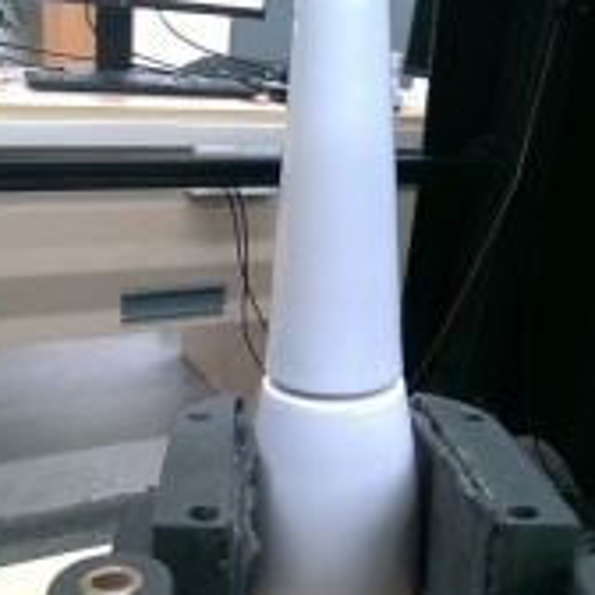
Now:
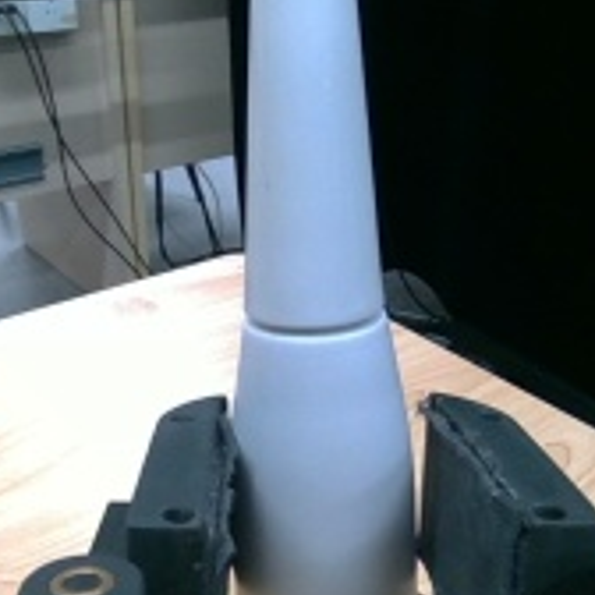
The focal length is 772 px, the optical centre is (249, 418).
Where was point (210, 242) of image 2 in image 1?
hidden
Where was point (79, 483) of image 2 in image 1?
out of view
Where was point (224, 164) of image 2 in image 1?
hidden
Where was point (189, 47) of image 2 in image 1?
hidden
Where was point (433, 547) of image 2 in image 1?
on the gripper
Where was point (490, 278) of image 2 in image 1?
out of view
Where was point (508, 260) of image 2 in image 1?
out of view
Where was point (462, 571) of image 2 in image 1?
on the gripper
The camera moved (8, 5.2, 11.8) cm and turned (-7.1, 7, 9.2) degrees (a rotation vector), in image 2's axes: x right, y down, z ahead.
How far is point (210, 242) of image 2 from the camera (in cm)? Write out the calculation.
In image 1: hidden, so can't triangulate
Depth by eye ~ 166.8 cm
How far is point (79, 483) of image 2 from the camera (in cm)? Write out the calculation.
In image 1: out of view, so can't triangulate
Depth by eye ~ 29.3 cm
